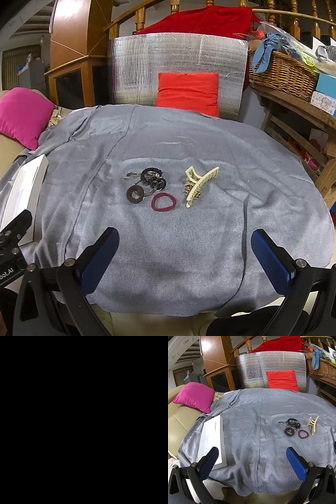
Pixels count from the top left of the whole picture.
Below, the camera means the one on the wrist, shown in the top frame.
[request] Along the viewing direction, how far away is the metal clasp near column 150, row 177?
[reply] 39.1 cm
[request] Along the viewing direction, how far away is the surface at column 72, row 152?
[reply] 54.6 cm
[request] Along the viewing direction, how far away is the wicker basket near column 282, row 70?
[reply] 51.5 cm
